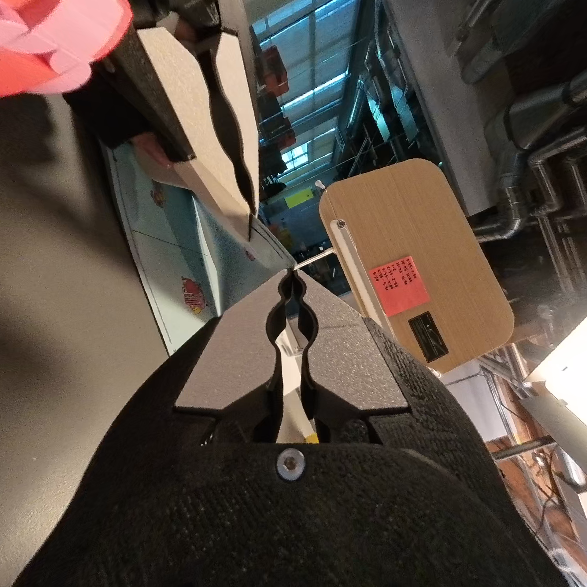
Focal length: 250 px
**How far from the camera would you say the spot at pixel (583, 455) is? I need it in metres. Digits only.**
0.525

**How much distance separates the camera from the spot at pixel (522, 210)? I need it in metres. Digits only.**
2.261

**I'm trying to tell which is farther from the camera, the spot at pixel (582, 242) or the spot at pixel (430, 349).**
spot at pixel (582, 242)

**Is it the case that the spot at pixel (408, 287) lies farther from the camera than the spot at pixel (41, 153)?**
Yes

